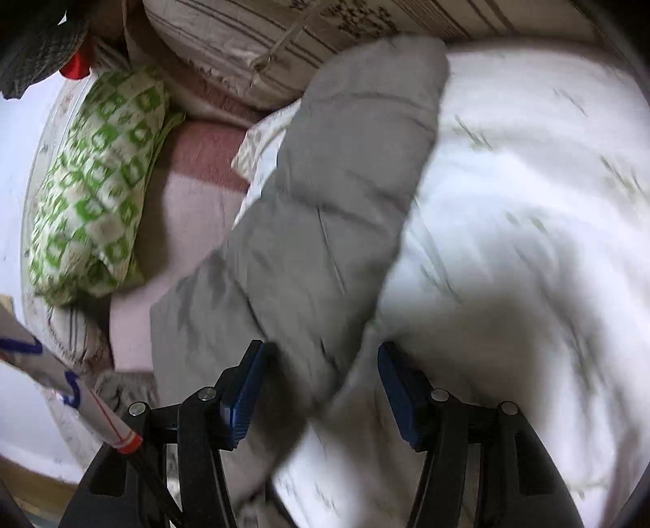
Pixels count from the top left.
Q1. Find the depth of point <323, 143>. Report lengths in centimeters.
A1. 12.9 centimeters.

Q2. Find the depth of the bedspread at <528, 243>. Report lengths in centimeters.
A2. 6.4 centimeters.

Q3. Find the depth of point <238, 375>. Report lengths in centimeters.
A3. 9.0 centimeters.

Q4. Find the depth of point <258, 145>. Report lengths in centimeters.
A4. 29.8 centimeters.

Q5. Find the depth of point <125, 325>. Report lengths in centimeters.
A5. 35.9 centimeters.

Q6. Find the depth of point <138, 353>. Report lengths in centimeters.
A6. 36.7 centimeters.

